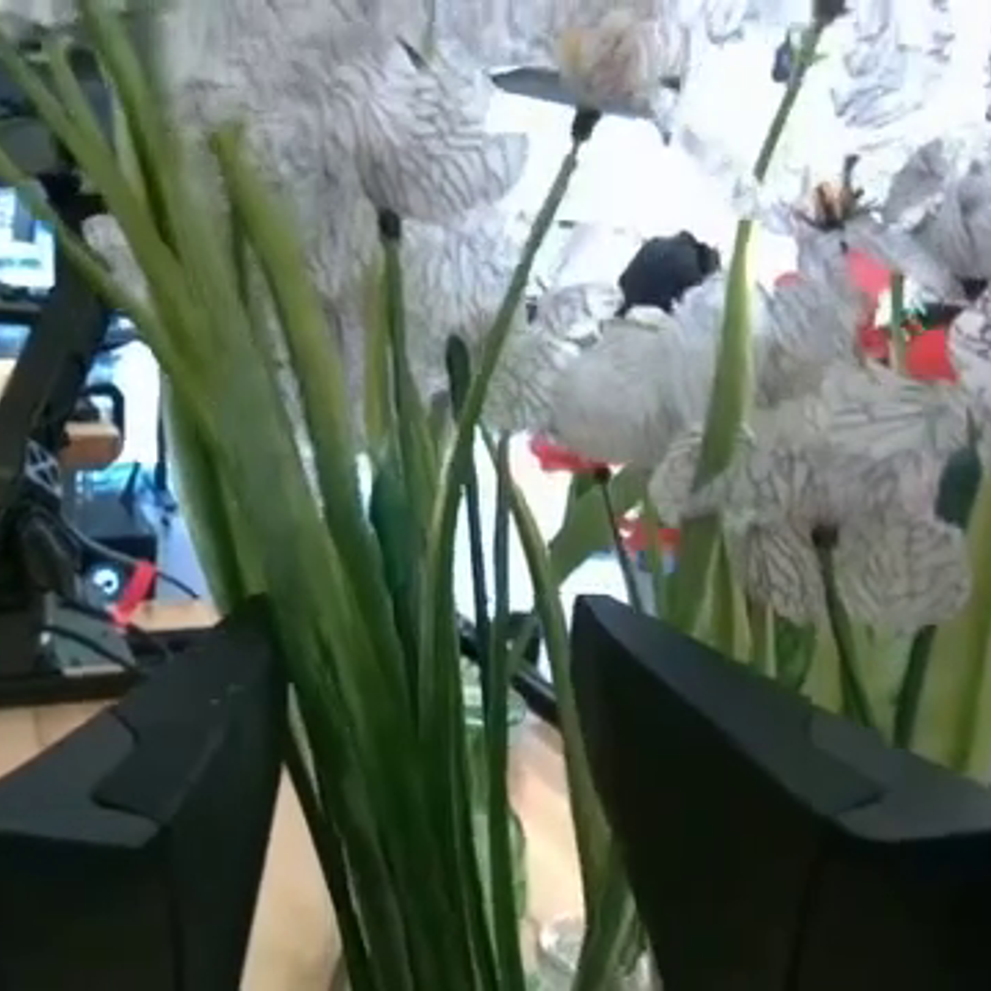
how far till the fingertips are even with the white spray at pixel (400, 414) 0.3 inches
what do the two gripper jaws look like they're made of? They look like black plastic.
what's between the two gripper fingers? A bunch of green stems and long leaves is between them.
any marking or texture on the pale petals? Yes, they're covered in fine dark vein-like lines.
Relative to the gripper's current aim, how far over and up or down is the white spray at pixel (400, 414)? 0.3 inches to the left, 1.0 inches up
